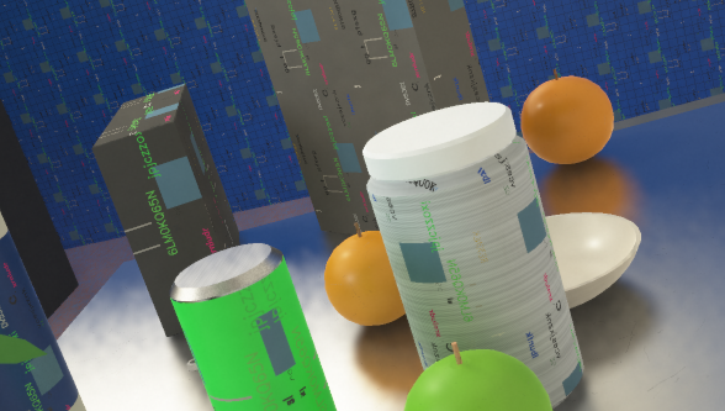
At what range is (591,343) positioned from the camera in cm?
52.8

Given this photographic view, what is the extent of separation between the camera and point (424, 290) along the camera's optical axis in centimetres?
45.8

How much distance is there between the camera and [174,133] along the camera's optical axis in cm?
70.0

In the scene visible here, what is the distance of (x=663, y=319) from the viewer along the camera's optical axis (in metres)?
0.529

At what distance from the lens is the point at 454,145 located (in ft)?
1.409

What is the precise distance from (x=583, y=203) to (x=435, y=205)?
0.337m

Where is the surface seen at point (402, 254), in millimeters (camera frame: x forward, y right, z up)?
(458, 20, -24)

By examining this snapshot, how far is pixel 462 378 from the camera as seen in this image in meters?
0.407

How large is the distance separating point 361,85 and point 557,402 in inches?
13.56

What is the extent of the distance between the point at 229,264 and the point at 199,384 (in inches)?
9.66

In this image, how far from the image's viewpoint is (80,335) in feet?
2.649

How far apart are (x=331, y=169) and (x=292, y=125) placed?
5.7 centimetres

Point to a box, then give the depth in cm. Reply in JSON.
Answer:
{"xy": [164, 190], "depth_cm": 71.0}

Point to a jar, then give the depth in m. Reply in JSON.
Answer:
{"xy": [472, 241], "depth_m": 0.439}

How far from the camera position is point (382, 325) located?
639 mm

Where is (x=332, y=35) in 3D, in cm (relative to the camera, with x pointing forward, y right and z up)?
(74.0, -2.4, 13.6)
